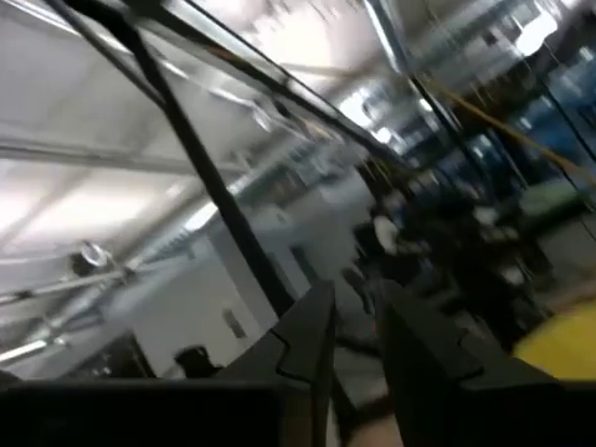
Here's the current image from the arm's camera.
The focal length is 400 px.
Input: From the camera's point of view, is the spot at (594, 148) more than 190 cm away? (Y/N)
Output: Y.
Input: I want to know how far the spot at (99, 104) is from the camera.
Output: It's 279 cm away.
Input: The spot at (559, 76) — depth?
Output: About 424 cm from the camera.
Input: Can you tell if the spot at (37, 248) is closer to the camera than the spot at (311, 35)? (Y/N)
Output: N.
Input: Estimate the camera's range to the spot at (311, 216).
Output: Approximately 513 cm.
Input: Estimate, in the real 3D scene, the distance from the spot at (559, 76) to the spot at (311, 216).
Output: About 324 cm apart.
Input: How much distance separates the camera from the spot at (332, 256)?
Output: Roughly 502 cm from the viewpoint.
